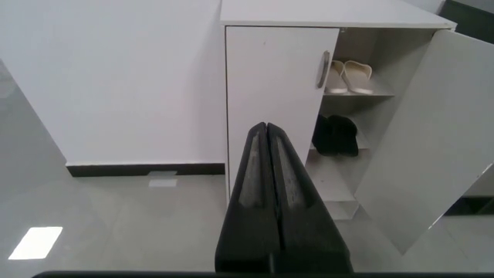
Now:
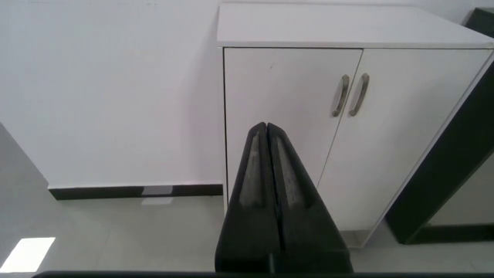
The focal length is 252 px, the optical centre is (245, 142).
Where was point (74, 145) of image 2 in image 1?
[91, 124]
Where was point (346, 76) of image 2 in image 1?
[327, 52]
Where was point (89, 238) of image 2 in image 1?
[104, 209]
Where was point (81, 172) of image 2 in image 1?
[96, 150]
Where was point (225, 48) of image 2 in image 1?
[226, 26]
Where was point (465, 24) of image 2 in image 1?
[438, 13]
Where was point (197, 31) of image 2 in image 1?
[203, 19]
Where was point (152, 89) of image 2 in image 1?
[162, 72]
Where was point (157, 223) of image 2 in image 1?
[165, 197]
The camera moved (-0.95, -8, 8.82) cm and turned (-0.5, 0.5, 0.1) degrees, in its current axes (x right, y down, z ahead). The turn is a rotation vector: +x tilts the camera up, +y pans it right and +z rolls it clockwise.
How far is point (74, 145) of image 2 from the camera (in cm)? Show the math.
Match in image 1: (91, 124)
Lens distortion: small
Without the rotation = (91, 124) rotated by (0.5, -0.5, -0.1) degrees = (88, 122)
Shift in y = 122 − 145 = -23 px
Pixels from centre = 122 − 142 = -20 px
Depth = (focal length × move down − pixels from centre × move ahead) ÷ shift = (252 × (-8) − (-20) × 8.82) ÷ (-23) = (-2016 − (-176.4)) ÷ (-23) = -1839.6 ÷ (-23) = 80.0 cm
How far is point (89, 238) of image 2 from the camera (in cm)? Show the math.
Match in image 1: (104, 209)
Lens distortion: small
Without the rotation = (104, 209) rotated by (0.5, -0.5, -0.1) degrees = (102, 207)
Shift in y = 207 − 238 = -31 px
Pixels from centre = 207 − 142 = 65 px
Depth = (focal length × move down − pixels from centre × move ahead) ÷ shift = (252 × (-8) − 65 × 8.82) ÷ (-31) = (-2016 − 573.3) ÷ (-31) = -2589.3 ÷ (-31) = 83.5 cm
